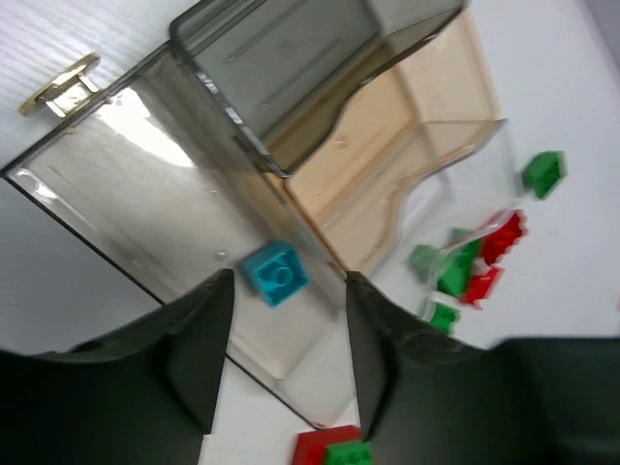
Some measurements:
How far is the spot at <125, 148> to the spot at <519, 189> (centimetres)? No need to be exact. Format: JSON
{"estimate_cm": 40}
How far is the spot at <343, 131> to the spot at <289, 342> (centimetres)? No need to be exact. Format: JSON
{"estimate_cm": 16}
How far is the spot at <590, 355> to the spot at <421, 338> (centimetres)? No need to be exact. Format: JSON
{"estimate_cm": 5}
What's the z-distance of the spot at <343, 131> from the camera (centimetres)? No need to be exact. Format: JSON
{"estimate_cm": 28}
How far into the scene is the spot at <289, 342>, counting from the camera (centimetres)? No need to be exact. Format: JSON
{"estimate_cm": 29}
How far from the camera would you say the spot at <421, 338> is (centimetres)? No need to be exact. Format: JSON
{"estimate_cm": 8}
